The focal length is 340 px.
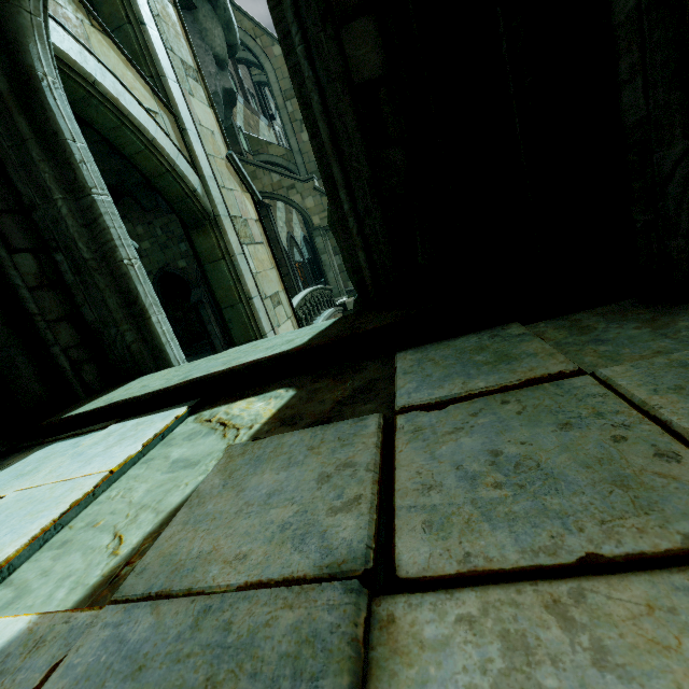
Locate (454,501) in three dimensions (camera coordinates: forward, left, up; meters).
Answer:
(0.98, -0.31, -0.45)

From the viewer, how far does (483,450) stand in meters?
1.14

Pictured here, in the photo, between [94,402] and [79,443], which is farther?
[94,402]

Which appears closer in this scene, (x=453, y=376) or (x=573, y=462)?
(x=573, y=462)

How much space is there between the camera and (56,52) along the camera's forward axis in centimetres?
434

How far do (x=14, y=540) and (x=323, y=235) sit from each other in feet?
71.5

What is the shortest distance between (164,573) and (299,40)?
3.58 meters

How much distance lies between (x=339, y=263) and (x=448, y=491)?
26.3m

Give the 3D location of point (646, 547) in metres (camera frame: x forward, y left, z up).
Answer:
(0.71, -0.62, -0.42)

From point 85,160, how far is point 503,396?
4651 mm

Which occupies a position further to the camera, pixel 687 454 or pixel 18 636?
pixel 18 636

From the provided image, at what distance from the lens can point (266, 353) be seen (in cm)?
286

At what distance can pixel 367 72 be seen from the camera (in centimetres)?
277

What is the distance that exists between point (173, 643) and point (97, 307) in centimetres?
389

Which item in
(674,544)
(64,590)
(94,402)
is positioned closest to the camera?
(674,544)

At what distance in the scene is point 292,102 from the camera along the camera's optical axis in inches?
928

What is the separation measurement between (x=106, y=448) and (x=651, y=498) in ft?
9.35

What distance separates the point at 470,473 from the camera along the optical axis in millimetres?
1063

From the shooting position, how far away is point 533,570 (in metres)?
0.74

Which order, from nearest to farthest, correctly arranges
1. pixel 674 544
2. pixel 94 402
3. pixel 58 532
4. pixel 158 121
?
pixel 674 544 → pixel 58 532 → pixel 94 402 → pixel 158 121

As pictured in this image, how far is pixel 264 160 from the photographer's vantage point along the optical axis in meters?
25.0

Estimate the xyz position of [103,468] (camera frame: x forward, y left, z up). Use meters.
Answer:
(2.03, 1.42, -0.73)

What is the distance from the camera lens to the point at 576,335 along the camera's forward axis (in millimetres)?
1781
